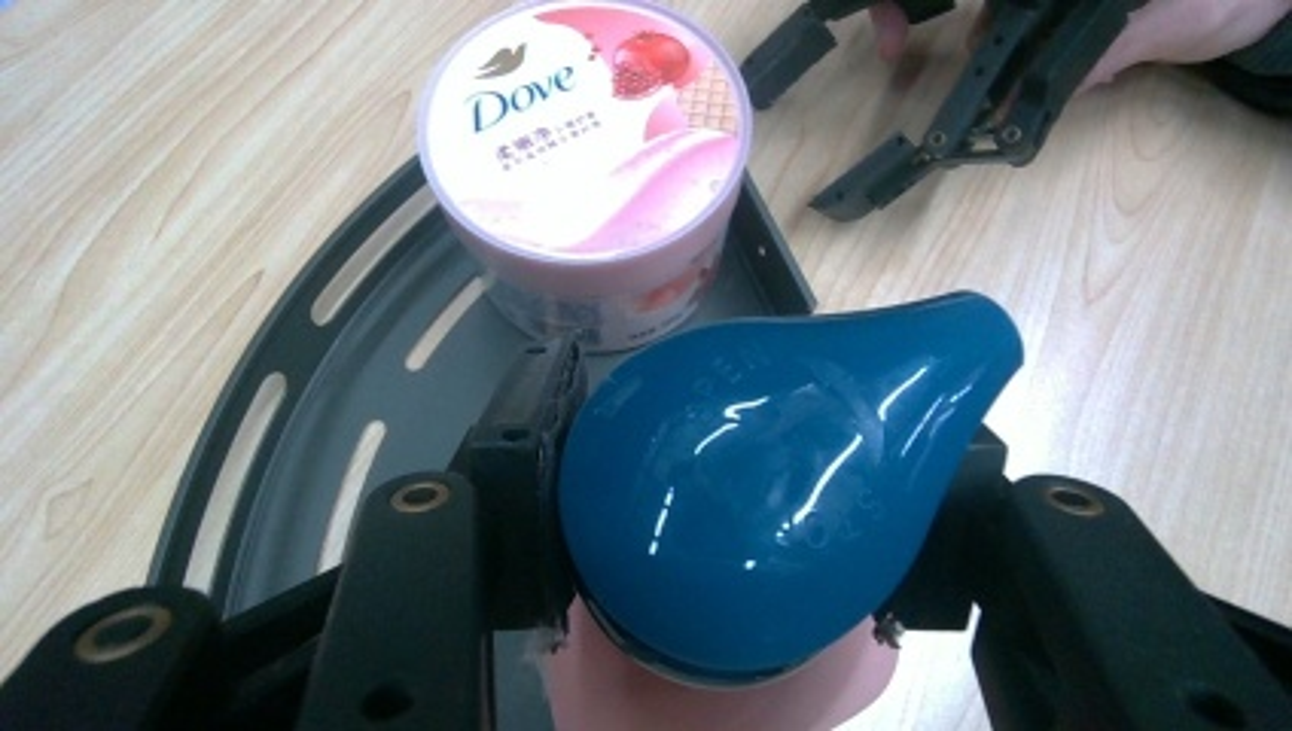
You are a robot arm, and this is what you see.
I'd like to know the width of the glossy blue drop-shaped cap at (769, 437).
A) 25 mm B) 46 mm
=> B)
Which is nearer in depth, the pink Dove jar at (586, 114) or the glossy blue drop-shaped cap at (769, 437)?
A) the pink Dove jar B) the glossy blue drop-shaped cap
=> B)
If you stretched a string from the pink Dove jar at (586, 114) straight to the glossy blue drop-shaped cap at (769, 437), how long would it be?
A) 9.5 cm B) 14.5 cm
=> B)
